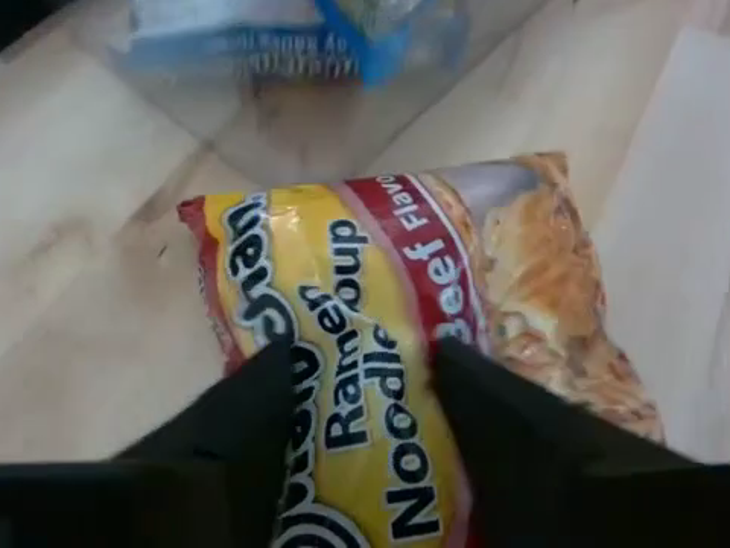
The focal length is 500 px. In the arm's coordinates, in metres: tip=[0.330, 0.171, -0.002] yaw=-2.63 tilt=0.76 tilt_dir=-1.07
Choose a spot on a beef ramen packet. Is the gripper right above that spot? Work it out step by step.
Beef ramen packet: at (385, 312)
Where the gripper would land: (365, 366)
Offset right in the picture ~ 0.002 m
Offset up in the picture ~ 0.006 m
Picture right, in the arm's axes = (cos(yaw), sin(yaw)) = (cos(-2.63), sin(-2.63)) = (-0.872, -0.490)
Picture up, in the arm's axes = (-sin(yaw), cos(yaw)) = (0.490, -0.872)
Move = offset right * picture right + offset up * picture up = 0.002 * (-0.872, -0.490) + 0.006 * (0.490, -0.872) = (0.001, -0.006) m
Goal = tip + move = (0.330, 0.171) + (0.001, -0.006) = (0.331, 0.165) m
Length of the move = sqrt(0.001**2 + (-0.006)**2) = 0.006 m
Lined up (within 0.02 m)? 0.006 < 0.02, so yes
